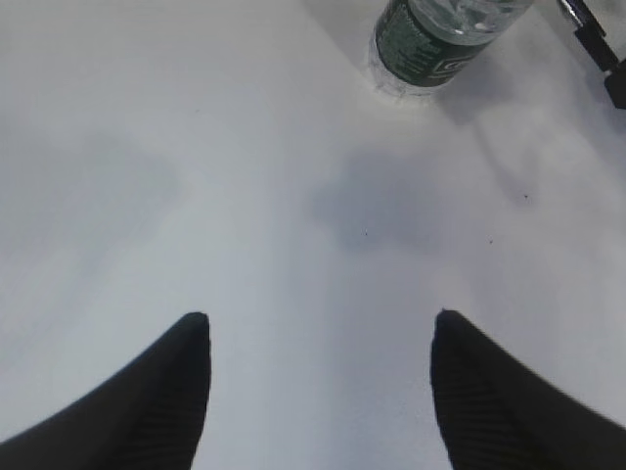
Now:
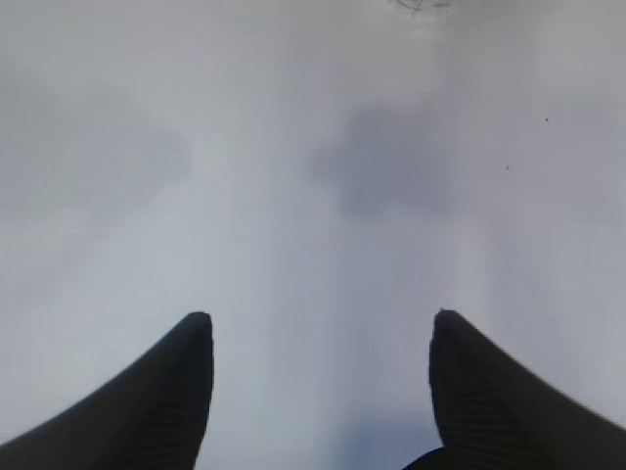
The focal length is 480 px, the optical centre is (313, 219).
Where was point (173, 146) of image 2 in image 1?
[173, 223]
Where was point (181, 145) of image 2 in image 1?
[181, 222]
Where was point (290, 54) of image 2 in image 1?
[284, 138]
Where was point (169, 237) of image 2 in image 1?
[167, 311]
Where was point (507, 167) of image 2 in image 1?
[490, 241]
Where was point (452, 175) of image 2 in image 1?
[438, 248]
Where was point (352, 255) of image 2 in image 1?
[345, 327]
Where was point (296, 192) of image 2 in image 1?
[290, 266]
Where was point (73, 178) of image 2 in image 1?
[76, 255]
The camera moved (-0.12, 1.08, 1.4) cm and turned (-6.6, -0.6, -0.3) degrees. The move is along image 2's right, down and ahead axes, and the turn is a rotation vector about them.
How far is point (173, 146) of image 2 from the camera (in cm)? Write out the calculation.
Same point in image 1: (173, 223)
Lens distortion: small
With the camera's turn undone = (173, 223) rotated by (6.6, 0.6, 0.3) degrees = (178, 167)
Disparity in y = 167 - 146 = 21 px
Pixels from centre = 167 - 219 = -52 px
Depth = (focal length * move down - pixels from centre * move ahead) / disparity = (480 * 1.08 - (-52) * 1.4) / 21 = (518.4 - (-72.8)) / 21 = 591.2 / 21 = 28.2 cm
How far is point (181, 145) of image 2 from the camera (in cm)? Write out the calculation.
Same point in image 1: (181, 222)
Lens distortion: small
With the camera's turn undone = (181, 222) rotated by (6.6, 0.6, 0.3) degrees = (186, 166)
Disparity in y = 166 - 145 = 21 px
Pixels from centre = 166 - 219 = -53 px
Depth = (focal length * move down - pixels from centre * move ahead) / disparity = (480 * 1.08 - (-53) * 1.4) / 21 = (518.4 - (-74.2)) / 21 = 592.6 / 21 = 28.2 cm
